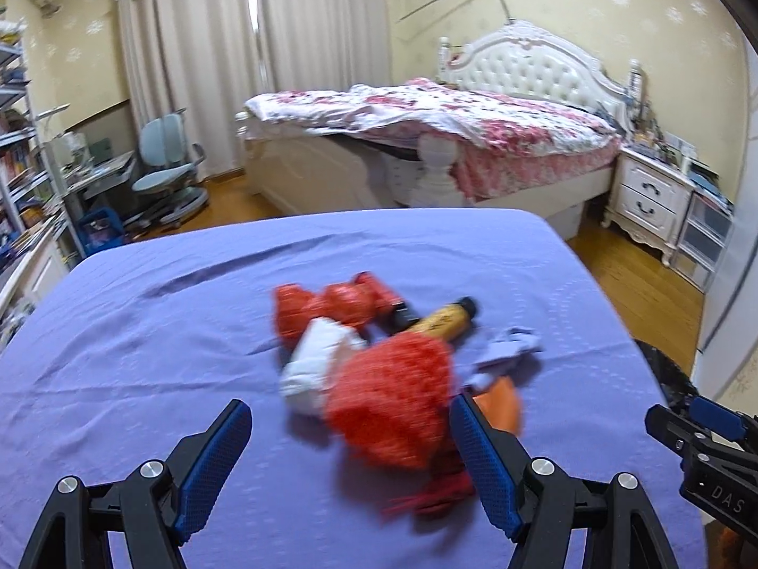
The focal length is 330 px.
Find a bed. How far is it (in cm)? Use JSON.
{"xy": [452, 137], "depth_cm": 60.6}
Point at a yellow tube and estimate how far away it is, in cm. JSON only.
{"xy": [444, 320], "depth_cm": 22.5}
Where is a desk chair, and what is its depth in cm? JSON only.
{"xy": [167, 168], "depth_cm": 200.0}
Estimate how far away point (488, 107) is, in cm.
106.8
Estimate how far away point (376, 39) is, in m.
2.361
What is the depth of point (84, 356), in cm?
26.0
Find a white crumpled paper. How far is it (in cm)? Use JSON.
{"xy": [316, 368], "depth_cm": 18.7}
